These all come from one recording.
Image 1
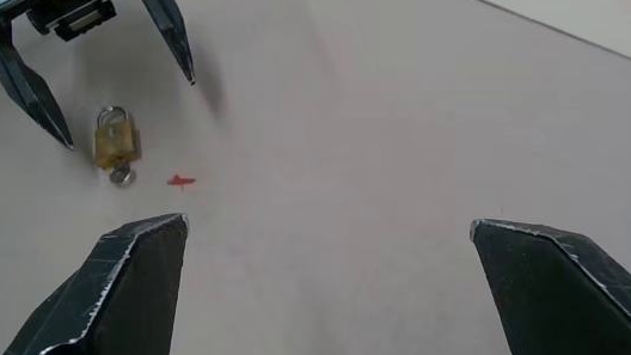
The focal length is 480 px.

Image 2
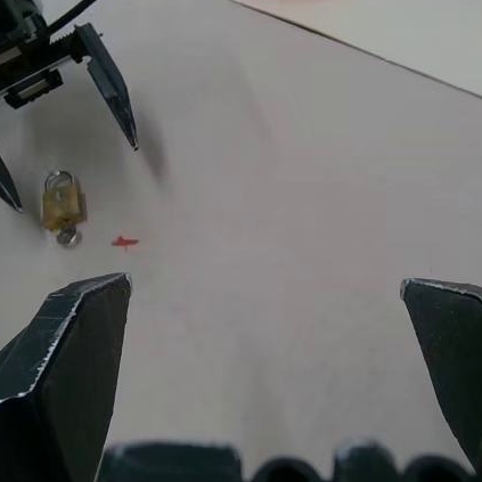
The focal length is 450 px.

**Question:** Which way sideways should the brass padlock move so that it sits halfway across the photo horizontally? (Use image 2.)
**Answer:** right

